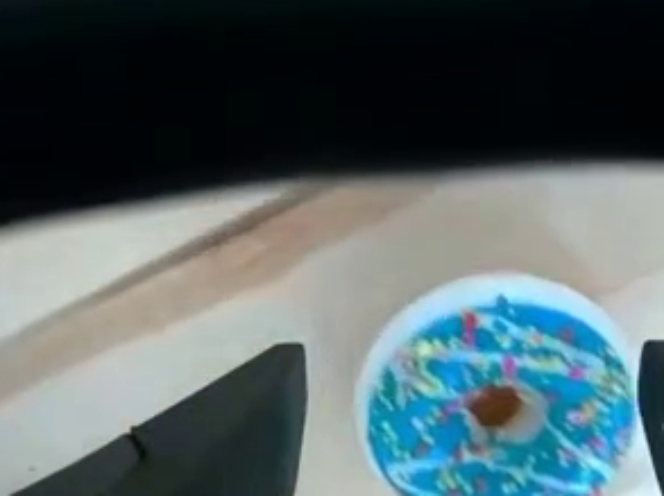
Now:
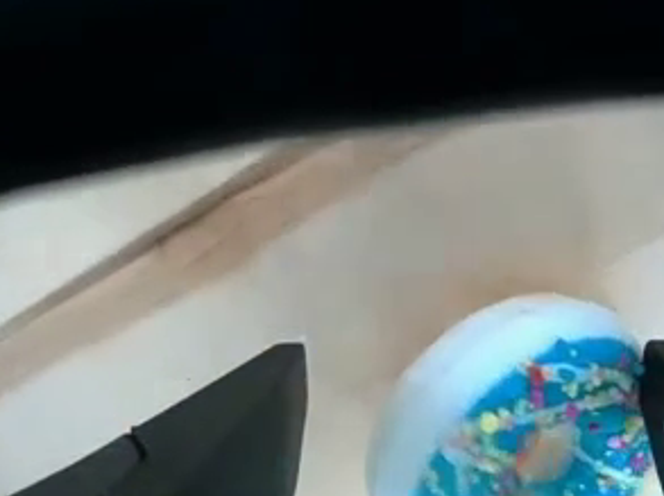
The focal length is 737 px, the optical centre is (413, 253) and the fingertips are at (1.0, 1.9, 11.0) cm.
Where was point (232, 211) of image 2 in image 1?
[281, 221]
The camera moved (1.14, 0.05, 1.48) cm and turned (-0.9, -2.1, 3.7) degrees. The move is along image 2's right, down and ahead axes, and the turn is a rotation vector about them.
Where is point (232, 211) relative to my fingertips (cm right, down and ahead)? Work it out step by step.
Same point in image 1: (281, 221)
Lens distortion: small
Corrected for the turn = (281, 221) rotated by (0.9, 2.1, -3.7) degrees = (306, 217)
Disparity in x = 306 - 232 = 74 px
Pixels from centre = 306 - 413 = -107 px
Depth = (focal length * move right - pixels from centre * move ahead) / disparity = (737 * 1.14 - (-107) * 1.48) / 74 = (840.18 - (-158.36)) / 74 = 998.54 / 74 = 13.5 cm
Right of the camera = (x - centre x) * depth / focal length = (232 - 413) * 13.5 / 737 = -3.3 cm
Down from the camera = (y - centre y) * depth / focal length = (211 - 253) * 13.5 / 737 = -0.8 cm
Offset = (right, down, depth) - fingertips = (-3.3, -0.8, 13.5) - (1.0, 1.9, 11.0) = (-4.3, -2.7, 2.5) cm
Is that point where the fingertips would close? no
